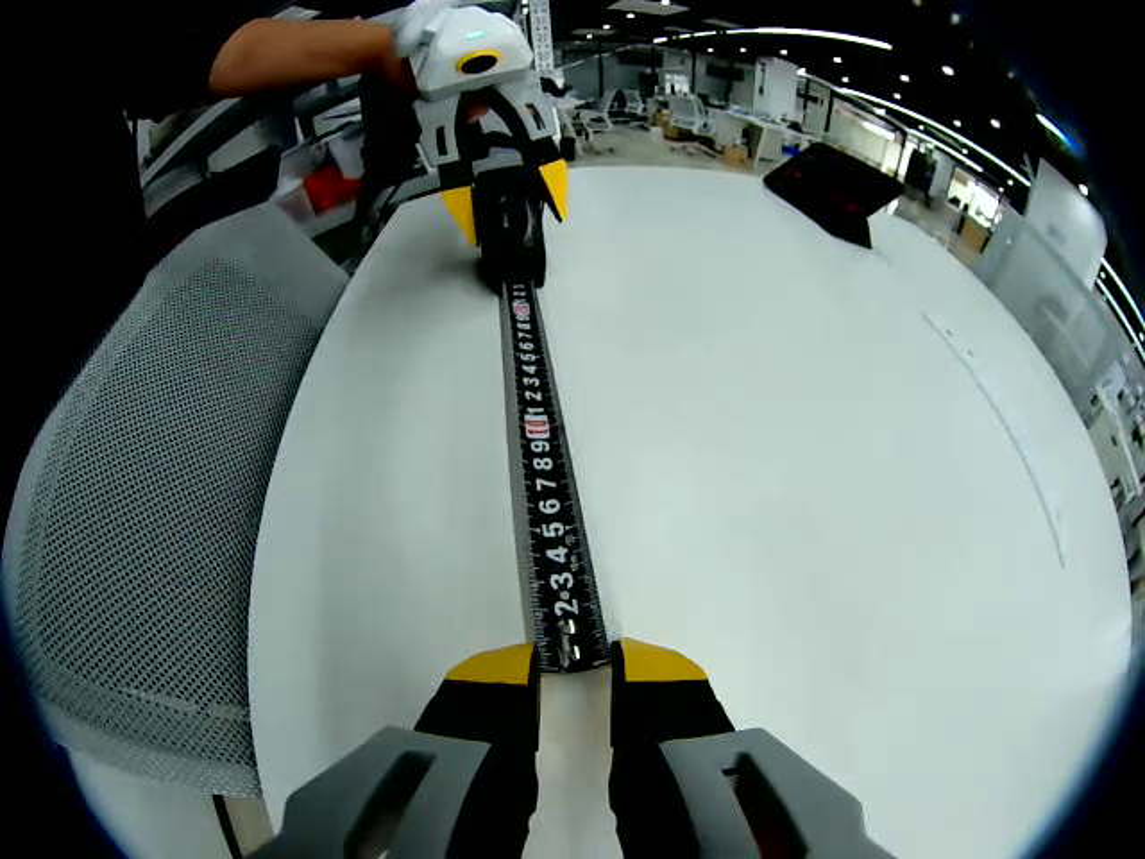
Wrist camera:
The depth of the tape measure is 113 millimetres.
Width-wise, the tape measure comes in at 24 millimetres.
